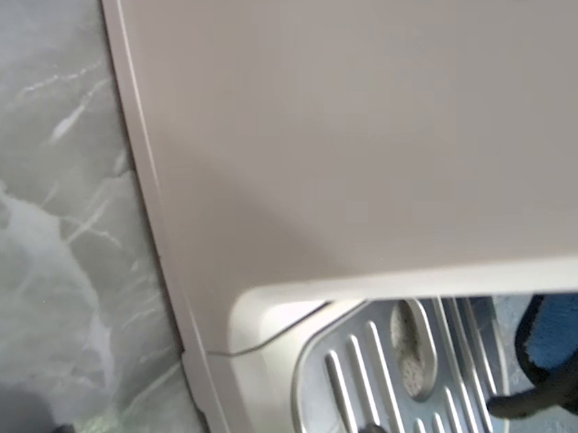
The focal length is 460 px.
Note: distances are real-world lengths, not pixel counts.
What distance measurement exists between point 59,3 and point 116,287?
0.218 ft

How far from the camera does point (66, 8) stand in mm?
105

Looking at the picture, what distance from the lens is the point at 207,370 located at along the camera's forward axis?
112 mm

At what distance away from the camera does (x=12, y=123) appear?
0.305ft

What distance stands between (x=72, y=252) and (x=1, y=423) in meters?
0.034

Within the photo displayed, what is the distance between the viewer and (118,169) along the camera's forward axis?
0.364 feet

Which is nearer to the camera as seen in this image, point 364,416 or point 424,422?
point 364,416

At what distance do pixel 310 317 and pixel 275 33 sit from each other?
0.062 meters

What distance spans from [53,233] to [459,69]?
0.085 m

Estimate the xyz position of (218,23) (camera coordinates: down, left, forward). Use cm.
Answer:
(-3.6, 1.4, 8.8)

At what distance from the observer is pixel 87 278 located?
10.2 centimetres

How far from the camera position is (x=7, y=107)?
9.3 centimetres

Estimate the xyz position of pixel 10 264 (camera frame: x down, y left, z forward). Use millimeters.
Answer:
(10, 59, 90)

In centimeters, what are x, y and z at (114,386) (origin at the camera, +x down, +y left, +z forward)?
(3.7, 4.1, 10.5)

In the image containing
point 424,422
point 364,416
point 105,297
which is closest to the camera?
point 105,297

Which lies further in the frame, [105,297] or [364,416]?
[364,416]

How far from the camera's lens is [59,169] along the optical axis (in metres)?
0.100

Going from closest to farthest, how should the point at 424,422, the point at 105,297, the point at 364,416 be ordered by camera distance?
the point at 105,297 → the point at 364,416 → the point at 424,422

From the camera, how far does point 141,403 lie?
0.109m

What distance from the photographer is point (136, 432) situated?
0.354 feet

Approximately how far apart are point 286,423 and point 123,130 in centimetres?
7.7

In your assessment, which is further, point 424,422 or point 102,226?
point 424,422
